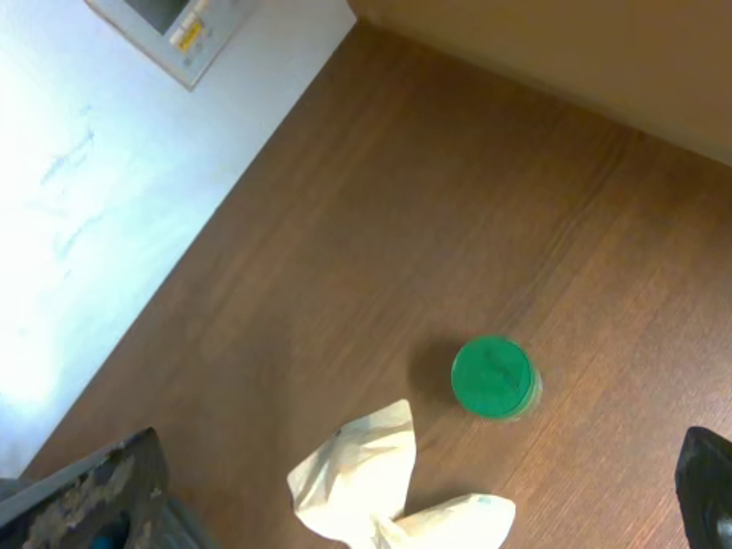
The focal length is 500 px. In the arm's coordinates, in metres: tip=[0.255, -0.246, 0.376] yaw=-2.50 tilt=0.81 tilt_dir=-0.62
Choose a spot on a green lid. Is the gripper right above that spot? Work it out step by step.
Green lid: pixel (493, 374)
Going straight down, the gripper lands at: (557, 447)
Offset right in the picture ~ -0.041 m
Offset up in the picture ~ 0.056 m
Picture right, in the arm's axes = (cos(yaw), sin(yaw)) = (cos(-2.50), sin(-2.50)) = (-0.801, -0.598)
Picture up, in the arm's axes = (-sin(yaw), cos(yaw)) = (0.598, -0.801)
Move = offset right * picture right + offset up * picture up = -0.041 * (-0.801, -0.598) + 0.056 * (0.598, -0.801) = (0.066, -0.020) m
Target = tip + move = (0.255, -0.246) + (0.066, -0.020) = (0.321, -0.266) m
Distance to move = sqrt(0.066**2 + (-0.020)**2) = 0.069 m
Lined up (within 0.02 m)? 0.069 >= 0.02, so no
